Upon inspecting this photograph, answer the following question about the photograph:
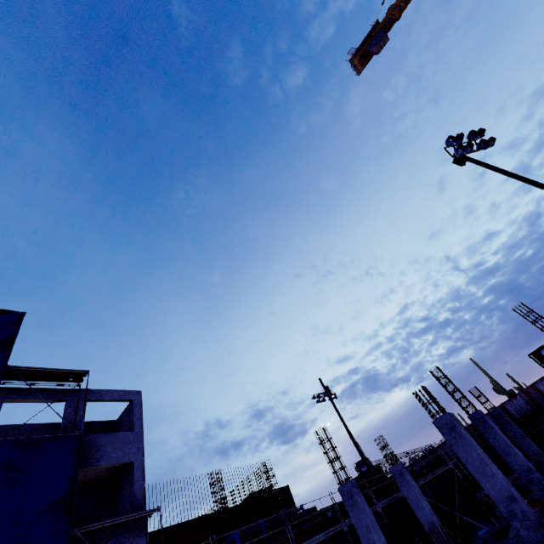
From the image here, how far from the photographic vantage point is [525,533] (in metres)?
7.50

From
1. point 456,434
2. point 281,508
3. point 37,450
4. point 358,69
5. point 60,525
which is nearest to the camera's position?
point 456,434

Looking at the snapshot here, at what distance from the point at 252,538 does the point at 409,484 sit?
1109cm

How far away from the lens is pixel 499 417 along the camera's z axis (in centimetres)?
1575

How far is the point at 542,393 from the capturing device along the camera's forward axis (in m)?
29.8

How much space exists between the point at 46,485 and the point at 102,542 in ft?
13.7

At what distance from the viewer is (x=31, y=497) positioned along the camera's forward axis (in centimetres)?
1173

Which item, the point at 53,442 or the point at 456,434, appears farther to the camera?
the point at 53,442

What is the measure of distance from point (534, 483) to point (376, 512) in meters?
12.1

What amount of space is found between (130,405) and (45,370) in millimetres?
6802

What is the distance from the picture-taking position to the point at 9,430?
17.2m

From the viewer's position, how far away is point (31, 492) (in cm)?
1184

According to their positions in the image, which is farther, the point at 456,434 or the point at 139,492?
the point at 139,492

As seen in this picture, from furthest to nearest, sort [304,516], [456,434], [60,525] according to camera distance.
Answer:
[304,516], [60,525], [456,434]

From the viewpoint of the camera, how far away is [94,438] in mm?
16297

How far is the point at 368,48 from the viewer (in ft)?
144

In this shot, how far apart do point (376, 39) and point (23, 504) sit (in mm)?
62363

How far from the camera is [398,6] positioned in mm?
42188

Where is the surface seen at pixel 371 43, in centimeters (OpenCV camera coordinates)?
(1589, -3663, 4366)

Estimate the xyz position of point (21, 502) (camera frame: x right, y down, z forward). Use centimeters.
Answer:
(-1055, 973, 1147)

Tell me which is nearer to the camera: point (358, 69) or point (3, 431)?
point (3, 431)

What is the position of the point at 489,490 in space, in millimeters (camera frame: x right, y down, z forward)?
(6581, 6607, 8242)

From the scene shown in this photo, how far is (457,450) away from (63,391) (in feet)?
68.8
